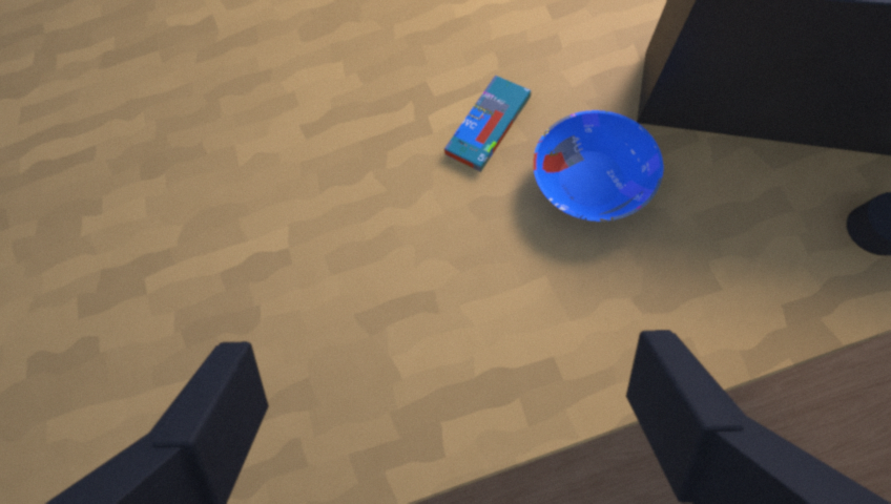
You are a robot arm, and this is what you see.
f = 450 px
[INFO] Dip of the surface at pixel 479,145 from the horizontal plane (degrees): 0
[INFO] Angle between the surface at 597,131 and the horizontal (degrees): 47
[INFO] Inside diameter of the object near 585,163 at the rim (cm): 9.0
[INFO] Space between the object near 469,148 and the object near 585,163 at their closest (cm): 3.8
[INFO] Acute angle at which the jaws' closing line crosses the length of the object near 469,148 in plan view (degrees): 56
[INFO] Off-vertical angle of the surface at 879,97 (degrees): 0
